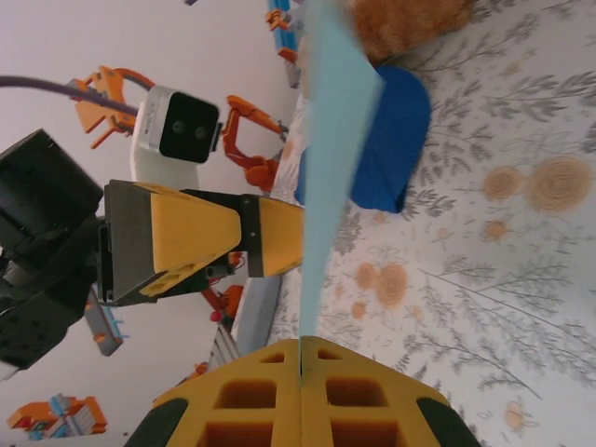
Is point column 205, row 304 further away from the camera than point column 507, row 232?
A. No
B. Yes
B
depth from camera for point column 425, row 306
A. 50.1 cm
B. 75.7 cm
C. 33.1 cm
C
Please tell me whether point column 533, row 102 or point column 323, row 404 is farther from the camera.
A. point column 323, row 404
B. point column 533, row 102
B
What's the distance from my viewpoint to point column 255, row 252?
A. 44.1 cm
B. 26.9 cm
B
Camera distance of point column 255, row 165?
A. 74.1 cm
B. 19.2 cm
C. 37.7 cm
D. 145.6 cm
A
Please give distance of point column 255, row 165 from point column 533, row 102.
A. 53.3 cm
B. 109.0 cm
A
